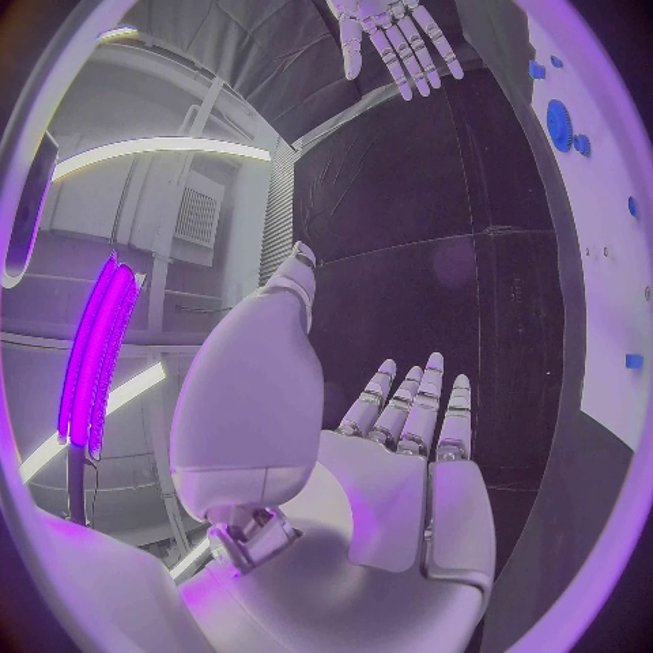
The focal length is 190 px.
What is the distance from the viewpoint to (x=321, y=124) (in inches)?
40.05

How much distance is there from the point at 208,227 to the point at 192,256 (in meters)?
0.294

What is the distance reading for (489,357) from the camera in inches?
19.98

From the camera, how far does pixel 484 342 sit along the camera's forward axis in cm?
52.0

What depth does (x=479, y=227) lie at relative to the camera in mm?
496

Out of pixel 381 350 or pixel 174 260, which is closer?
pixel 381 350

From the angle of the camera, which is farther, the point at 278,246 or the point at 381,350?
the point at 278,246

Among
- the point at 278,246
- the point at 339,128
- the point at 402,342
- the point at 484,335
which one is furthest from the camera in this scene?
the point at 278,246

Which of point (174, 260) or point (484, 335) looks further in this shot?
point (174, 260)

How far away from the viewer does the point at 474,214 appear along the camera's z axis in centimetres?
50.3

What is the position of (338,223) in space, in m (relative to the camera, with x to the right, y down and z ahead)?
(0.044, -0.460, 0.930)

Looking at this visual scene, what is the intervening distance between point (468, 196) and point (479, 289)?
0.938 ft

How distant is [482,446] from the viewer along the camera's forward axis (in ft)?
1.618

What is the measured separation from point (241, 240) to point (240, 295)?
0.461 metres

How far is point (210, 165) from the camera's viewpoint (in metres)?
1.436

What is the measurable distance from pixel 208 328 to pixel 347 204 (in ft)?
5.430

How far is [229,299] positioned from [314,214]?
3.839 ft

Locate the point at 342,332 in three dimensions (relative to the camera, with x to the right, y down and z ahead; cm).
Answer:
(6.2, 1.1, 92.6)

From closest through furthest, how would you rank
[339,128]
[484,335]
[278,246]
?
[484,335] < [339,128] < [278,246]

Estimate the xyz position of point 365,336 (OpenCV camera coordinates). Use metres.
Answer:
(0.164, 0.025, 0.841)

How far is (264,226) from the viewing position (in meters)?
1.484

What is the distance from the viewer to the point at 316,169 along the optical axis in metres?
1.045

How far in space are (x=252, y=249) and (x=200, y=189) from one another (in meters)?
0.827
